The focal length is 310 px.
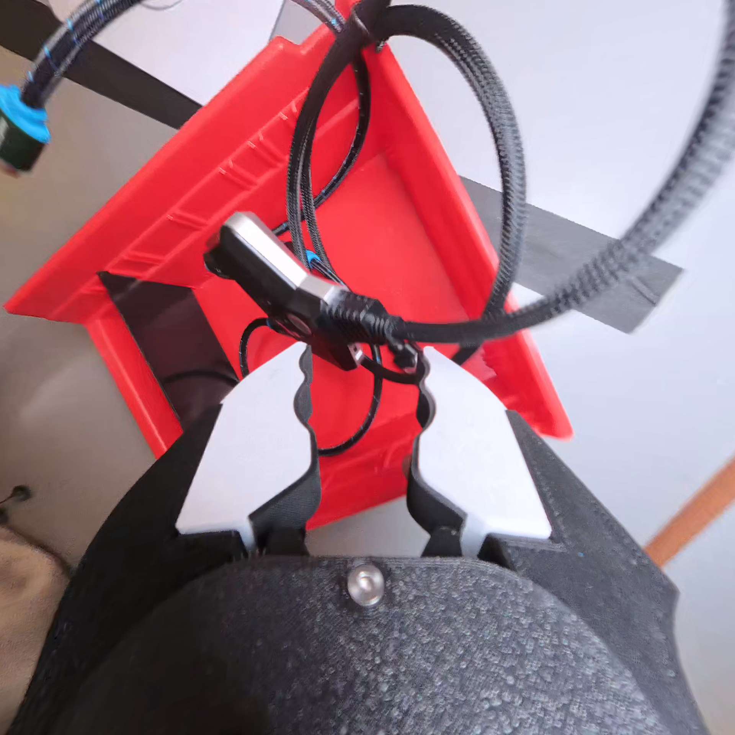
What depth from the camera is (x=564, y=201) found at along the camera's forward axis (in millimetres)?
199

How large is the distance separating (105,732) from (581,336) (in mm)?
256

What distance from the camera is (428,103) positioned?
21.1 centimetres

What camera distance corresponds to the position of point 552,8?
18.5cm

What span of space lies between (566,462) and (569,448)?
1.2 cm

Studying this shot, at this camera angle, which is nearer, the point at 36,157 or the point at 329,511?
the point at 36,157

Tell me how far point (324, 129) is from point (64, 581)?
605 mm

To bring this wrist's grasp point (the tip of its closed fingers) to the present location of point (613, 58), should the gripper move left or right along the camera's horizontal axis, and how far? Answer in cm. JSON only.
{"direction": "right", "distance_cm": 14.5}

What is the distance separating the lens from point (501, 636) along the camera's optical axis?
0.145ft

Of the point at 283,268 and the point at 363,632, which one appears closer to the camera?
the point at 363,632

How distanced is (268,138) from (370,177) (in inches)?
3.15

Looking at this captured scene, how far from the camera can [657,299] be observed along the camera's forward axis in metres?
0.196

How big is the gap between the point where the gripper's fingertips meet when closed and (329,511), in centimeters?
10.3

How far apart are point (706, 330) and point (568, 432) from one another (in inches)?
5.86

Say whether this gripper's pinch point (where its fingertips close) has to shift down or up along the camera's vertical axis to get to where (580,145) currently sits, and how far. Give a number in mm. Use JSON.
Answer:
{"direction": "up", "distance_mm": 131}

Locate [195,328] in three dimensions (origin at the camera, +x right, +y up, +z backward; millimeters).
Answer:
(-146, 33, -262)

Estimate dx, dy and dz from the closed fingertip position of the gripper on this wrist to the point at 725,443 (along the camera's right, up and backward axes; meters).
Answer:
(0.232, -0.057, -0.055)

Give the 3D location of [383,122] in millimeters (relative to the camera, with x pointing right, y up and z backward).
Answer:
(9, 143, -180)

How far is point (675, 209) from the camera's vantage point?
0.208 ft

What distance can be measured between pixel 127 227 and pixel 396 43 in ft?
0.704

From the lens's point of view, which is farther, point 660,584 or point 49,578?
point 49,578

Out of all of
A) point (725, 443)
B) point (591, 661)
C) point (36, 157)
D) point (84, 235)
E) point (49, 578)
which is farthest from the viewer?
point (49, 578)

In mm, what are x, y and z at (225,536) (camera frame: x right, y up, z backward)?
(-27, -33, -60)

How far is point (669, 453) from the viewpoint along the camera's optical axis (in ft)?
0.683

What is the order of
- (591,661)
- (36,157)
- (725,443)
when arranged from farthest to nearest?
(725,443) → (36,157) → (591,661)

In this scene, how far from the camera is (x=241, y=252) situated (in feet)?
0.410

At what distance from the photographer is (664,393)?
0.203 metres
